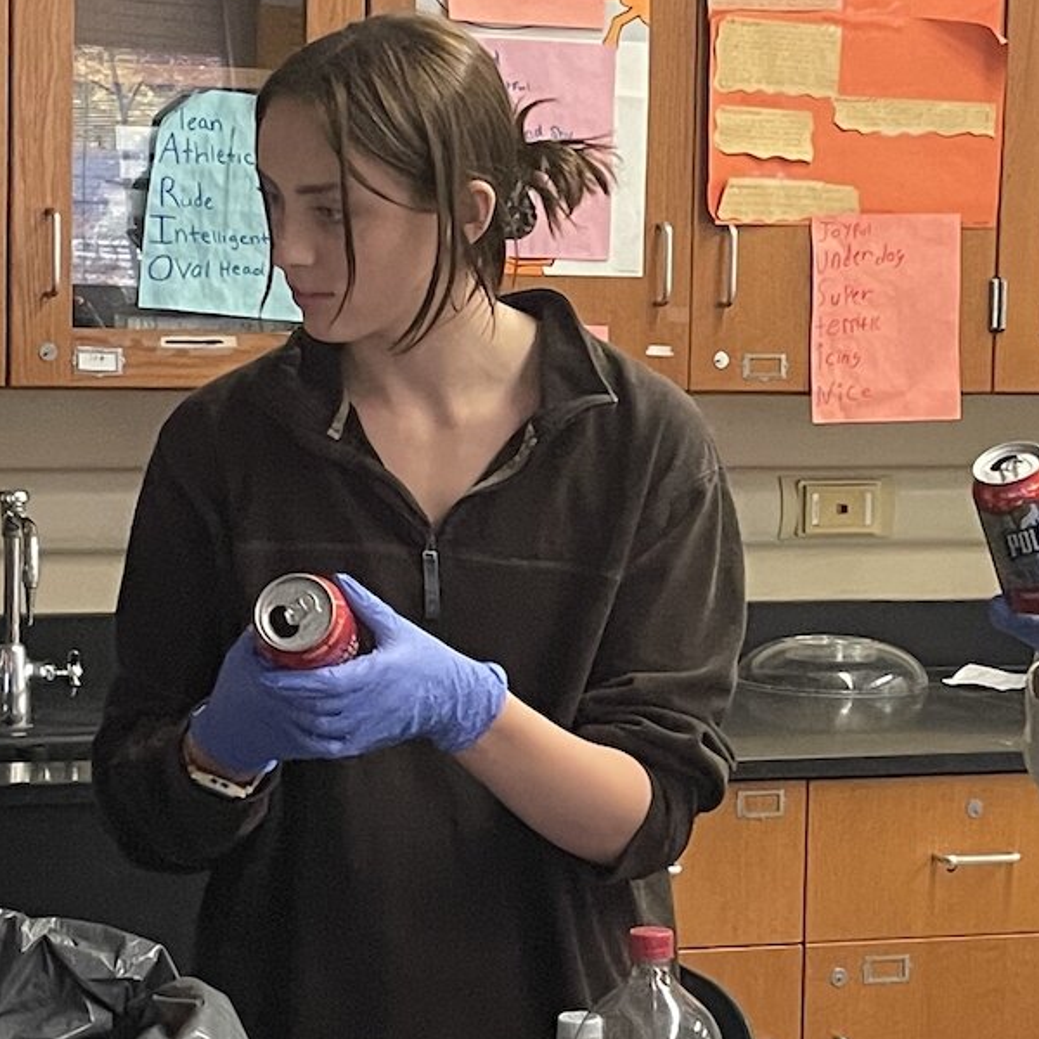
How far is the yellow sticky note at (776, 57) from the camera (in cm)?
329.1
